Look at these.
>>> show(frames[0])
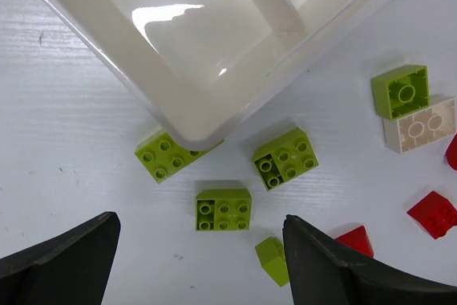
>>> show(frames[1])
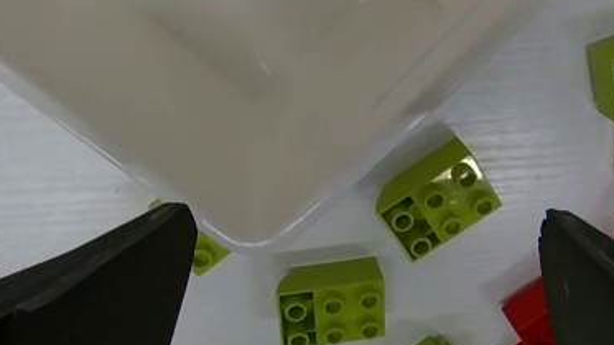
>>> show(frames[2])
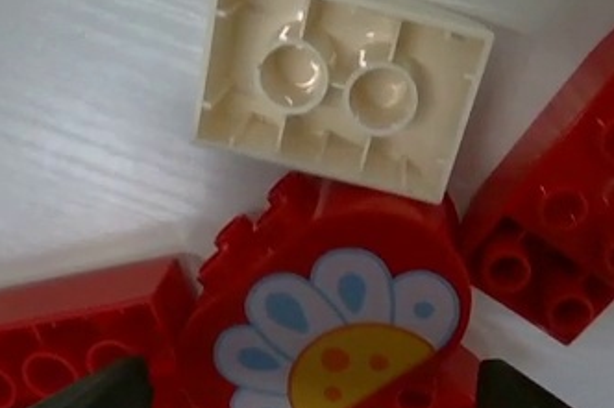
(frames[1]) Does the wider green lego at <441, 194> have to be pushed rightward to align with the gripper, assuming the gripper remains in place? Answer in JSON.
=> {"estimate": false}
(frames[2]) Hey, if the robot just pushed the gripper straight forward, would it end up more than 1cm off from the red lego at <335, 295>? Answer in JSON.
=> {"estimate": true}
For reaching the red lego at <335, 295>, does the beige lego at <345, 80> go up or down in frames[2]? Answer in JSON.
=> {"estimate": "down"}
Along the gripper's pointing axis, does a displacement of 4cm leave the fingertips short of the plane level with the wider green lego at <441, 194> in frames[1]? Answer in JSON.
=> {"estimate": true}
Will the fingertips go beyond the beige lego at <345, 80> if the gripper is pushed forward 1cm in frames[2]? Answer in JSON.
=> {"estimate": false}
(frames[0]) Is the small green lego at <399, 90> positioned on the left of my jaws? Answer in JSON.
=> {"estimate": false}
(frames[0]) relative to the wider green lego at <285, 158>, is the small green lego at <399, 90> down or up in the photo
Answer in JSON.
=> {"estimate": "up"}
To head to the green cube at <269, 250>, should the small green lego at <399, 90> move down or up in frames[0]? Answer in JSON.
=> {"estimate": "down"}
